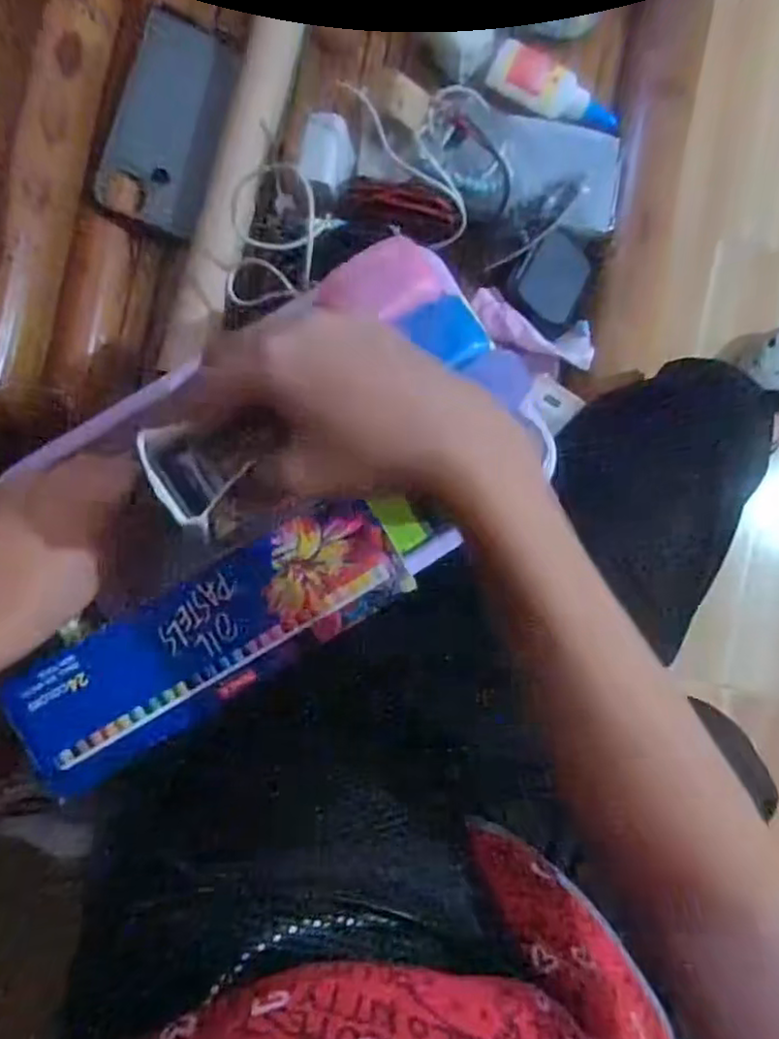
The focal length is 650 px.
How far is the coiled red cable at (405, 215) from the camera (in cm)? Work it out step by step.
Endpoints: (342, 191), (459, 223)
Actual size ≈ 8.5 cm
Apparent size = √((459 − 342)² + (223 − 191)²) = 121 px
Distance from the camera = focal length × actual size / apparent size = 650 × 8.5 / 121 = 45.7 cm
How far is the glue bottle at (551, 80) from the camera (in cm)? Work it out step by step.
Endpoints: (491, 61), (618, 125)
Actual size ≈ 11.0 cm
Apparent size = √((618 − 491)² + (125 − 61)²) = 142 px
Distance from the camera = focal length × actual size / apparent size = 650 × 11.0 / 142 = 50.4 cm
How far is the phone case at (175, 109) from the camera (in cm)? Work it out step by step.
Endpoints: (200, 25), (138, 221)
Actual size ≈ 15.7 cm
Apparent size = √((200 − 138)² + (221 − 25)²) = 206 px
Distance from the camera = focal length × actual size / apparent size = 650 × 15.7 / 206 = 49.5 cm
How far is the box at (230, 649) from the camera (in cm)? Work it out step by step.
Endpoints: (23, 749), (382, 529)
Actual size ≈ 22.1 cm
Apparent size = √((382 − 23)² + (749 − 529)²) = 421 px
Distance from the camera = focal length × actual size / apparent size = 650 × 22.1 / 421 = 34.1 cm
